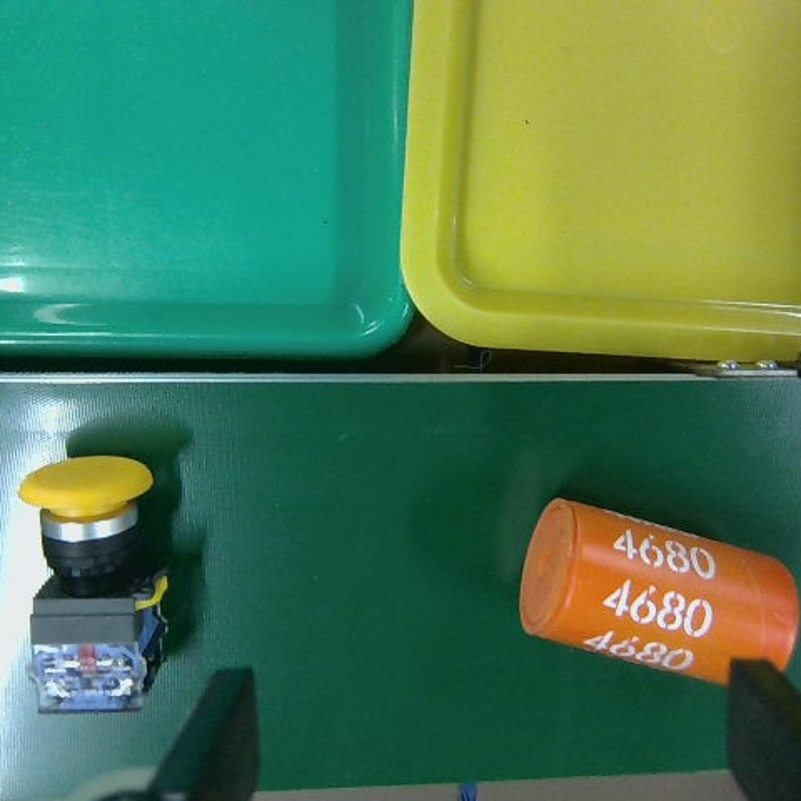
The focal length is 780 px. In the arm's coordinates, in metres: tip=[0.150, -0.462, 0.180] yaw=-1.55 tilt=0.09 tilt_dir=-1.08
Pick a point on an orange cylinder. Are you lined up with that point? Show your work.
Orange cylinder: pixel (628, 588)
Going straight down, the gripper lands at: (437, 542)
Gap right in the image ≈ 0.056 m
Gap up in the image ≈ -0.007 m
Image right, in the arm's axes = (cos(yaw), sin(yaw)) = (cos(-1.55), sin(-1.55)) = (0.021, -1.000)
Image up, in the arm's axes = (-sin(yaw), cos(yaw)) = (1.000, 0.021)
Move = gap right · image right + gap up · image up = 0.056 · (0.021, -1.000) + (-0.007) · (1.000, 0.021) = (-0.006, -0.056) m
New position = tip + move = (0.150, -0.462) + (-0.006, -0.056) = (0.144, -0.518) m
Length of the move = √((-0.006)² + (-0.056)²) = 0.056 m
Lined up (within 0.02 m)? 0.056 ≥ 0.02, so no
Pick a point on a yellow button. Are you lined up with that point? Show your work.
Yellow button: pixel (79, 488)
Going straight down, the gripper lands at: (437, 542)
Gap right in the image ≈ -0.112 m
Gap up in the image ≈ 0.027 m
Image right, in the arm's axes = (cos(yaw), sin(yaw)) = (cos(-1.55), sin(-1.55)) = (0.021, -1.000)
Image up, in the arm's axes = (-sin(yaw), cos(yaw)) = (1.000, 0.021)
Move = gap right · image right + gap up · image up = -0.112 · (0.021, -1.000) + 0.027 · (1.000, 0.021) = (0.025, 0.113) m
New position = tip + move = (0.150, -0.462) + (0.025, 0.113) = (0.175, -0.349) m
Length of the move = √(0.025² + 0.113²) = 0.116 m
Lined up (within 0.02 m)? 0.116 ≥ 0.02, so no
